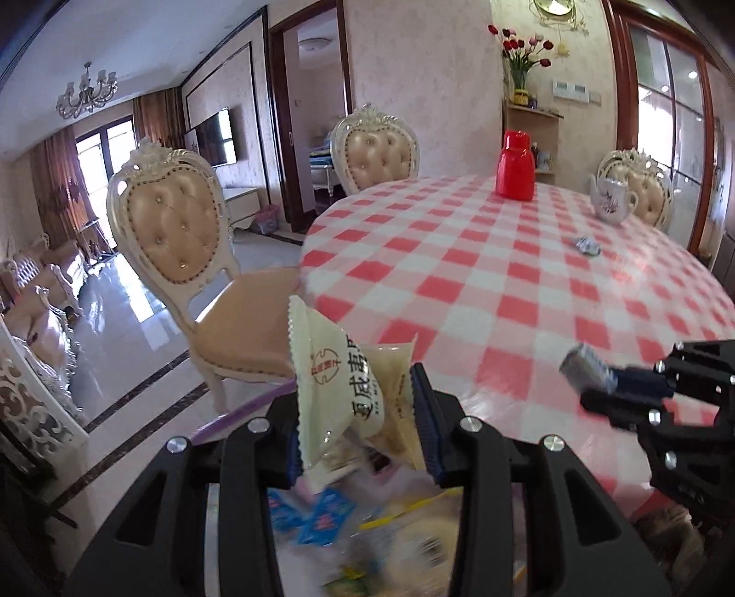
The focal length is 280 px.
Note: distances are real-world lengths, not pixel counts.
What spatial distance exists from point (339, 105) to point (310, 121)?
38.8 cm

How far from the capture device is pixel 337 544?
199 mm

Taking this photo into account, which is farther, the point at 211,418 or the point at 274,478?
the point at 211,418

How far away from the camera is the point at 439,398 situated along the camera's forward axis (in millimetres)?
96

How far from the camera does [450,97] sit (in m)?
1.244

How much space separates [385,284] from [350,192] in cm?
106.2

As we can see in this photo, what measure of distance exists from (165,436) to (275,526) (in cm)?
116.8

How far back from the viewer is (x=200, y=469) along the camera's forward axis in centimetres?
6.2

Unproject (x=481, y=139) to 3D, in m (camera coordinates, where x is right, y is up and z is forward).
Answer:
(0.639, 0.906, 1.290)

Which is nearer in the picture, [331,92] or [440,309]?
[440,309]

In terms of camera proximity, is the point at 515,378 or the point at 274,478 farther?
the point at 515,378

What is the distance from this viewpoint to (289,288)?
952mm

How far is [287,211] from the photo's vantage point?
106.33 inches

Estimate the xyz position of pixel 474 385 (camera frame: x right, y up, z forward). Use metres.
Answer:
(0.101, -0.077, 0.244)

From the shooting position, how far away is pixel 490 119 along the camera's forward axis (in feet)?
3.911

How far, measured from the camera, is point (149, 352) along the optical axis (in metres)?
1.418

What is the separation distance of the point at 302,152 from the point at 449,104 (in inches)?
67.84
